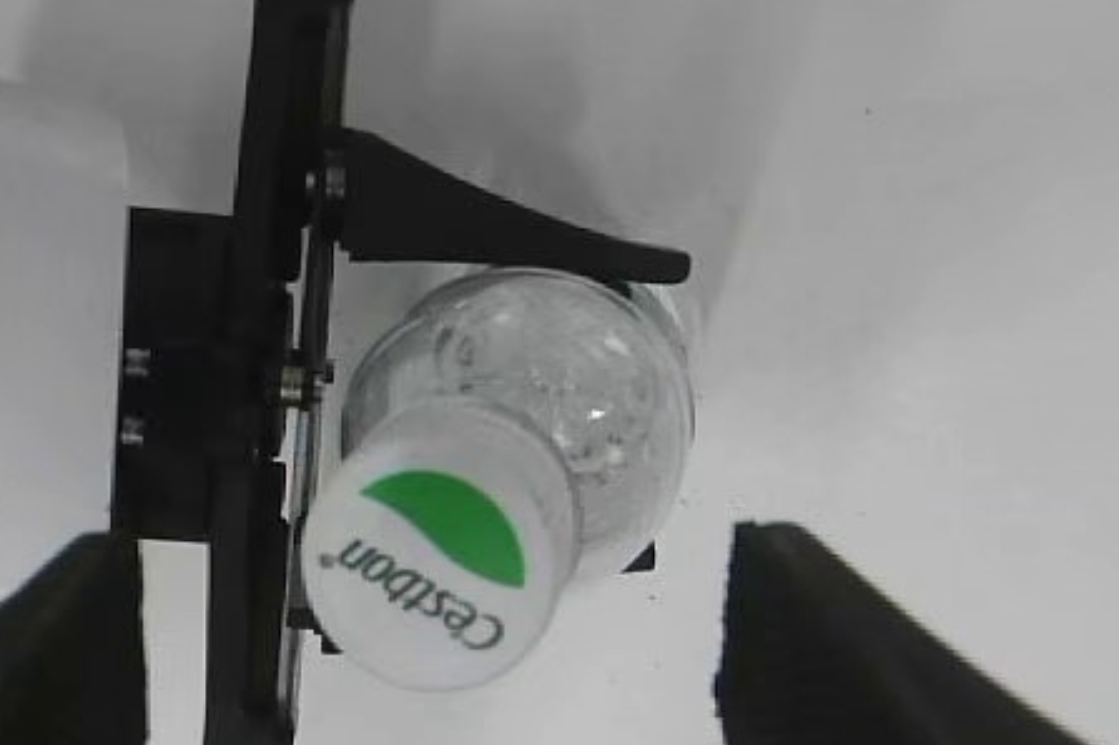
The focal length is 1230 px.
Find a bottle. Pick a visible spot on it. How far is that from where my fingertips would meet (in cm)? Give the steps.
Where the fingertips would meet: at (438, 621), depth: about 12.1 cm
Bottle: at (520, 420), depth: about 14.7 cm
Forward = object depth - fingertip depth = 14.7 - 12.1 = 2.6 cm
Right of the fingertips: about 1.0 cm
Down from the fingertips: about -1.9 cm
Total distance = sqrt(forward^2 + right^2 + down^2) = sqrt(2.6^2 + 1.0^2 + (-1.9)^2) = 3.4 cm
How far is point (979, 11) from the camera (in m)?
0.29
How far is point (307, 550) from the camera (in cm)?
14.3
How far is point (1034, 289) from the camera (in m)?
0.29
